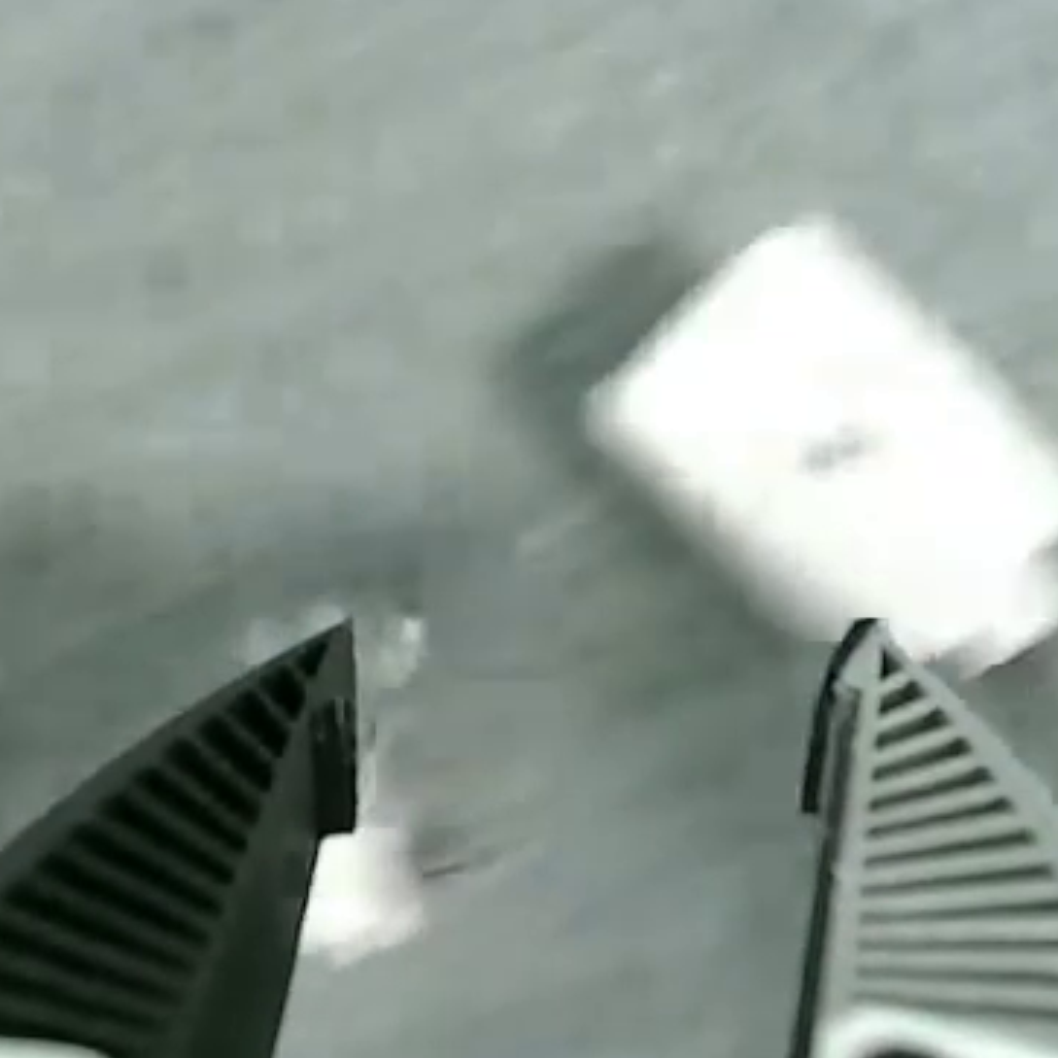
Estimate the distance between the camera and the white plug at (814, 426). Use centimeters. Answer in JSON.
=> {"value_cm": 16.5}
How long do you think the white plug at (814, 426) is (centimeters)? Answer in JSON.
=> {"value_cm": 6.1}
How wide is the white plug at (814, 426) from the gripper's point of view (centimeters)? Answer in JSON.
=> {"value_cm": 4.1}
